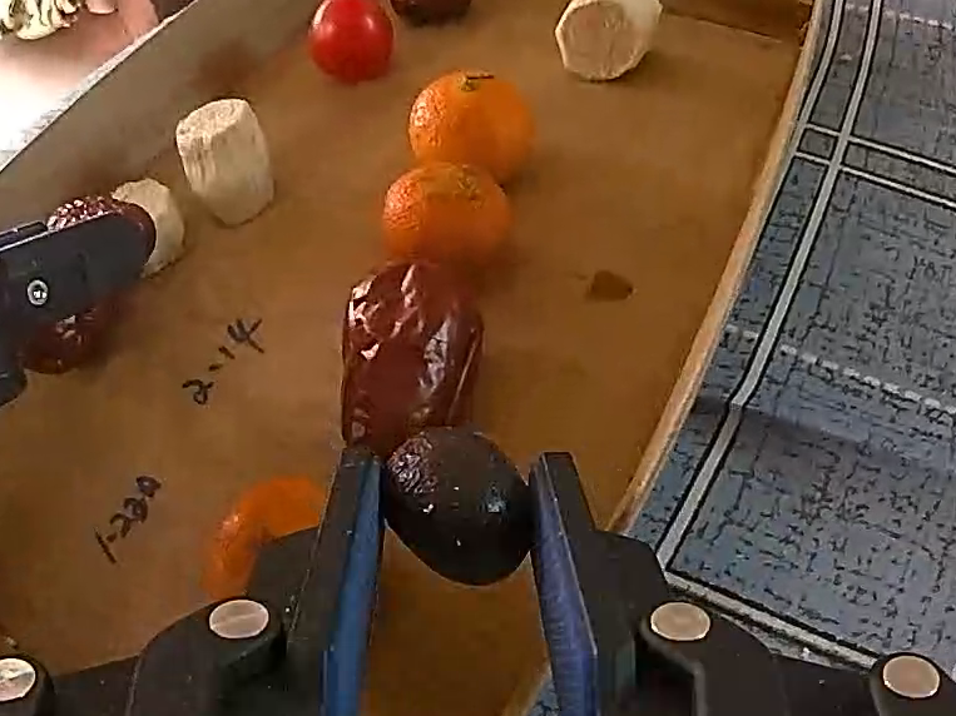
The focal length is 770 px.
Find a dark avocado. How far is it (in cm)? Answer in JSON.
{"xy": [460, 506], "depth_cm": 11.1}
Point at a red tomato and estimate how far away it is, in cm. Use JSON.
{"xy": [350, 36], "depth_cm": 25.2}
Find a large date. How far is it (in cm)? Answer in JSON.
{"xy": [412, 343], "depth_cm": 16.0}
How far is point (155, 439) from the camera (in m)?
0.182
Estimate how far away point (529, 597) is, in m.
0.144
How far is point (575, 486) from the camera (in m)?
0.108
